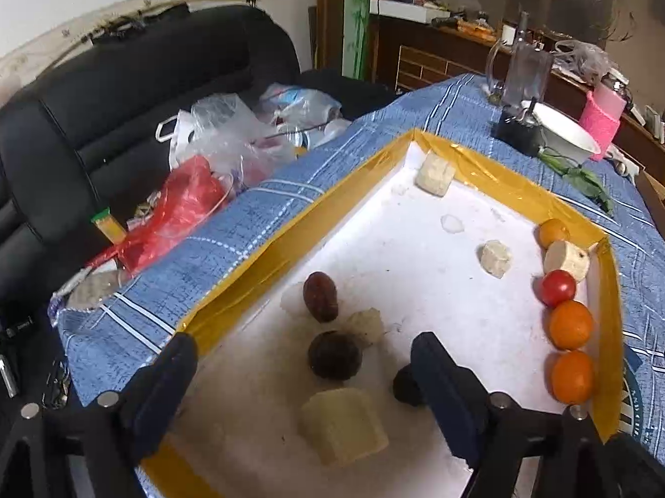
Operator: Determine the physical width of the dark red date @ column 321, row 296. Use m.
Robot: 0.019 m
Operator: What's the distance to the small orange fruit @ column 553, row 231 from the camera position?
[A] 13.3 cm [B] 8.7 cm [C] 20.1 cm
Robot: [C]
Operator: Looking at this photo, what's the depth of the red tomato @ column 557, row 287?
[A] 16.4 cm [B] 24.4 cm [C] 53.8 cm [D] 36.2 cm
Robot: [A]
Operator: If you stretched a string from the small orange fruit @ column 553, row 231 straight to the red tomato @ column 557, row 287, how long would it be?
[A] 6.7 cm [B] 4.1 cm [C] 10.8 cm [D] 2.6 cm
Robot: [A]
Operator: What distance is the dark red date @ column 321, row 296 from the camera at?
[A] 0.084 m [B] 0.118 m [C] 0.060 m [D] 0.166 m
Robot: [D]
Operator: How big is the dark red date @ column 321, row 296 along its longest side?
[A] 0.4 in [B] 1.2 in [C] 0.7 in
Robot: [B]
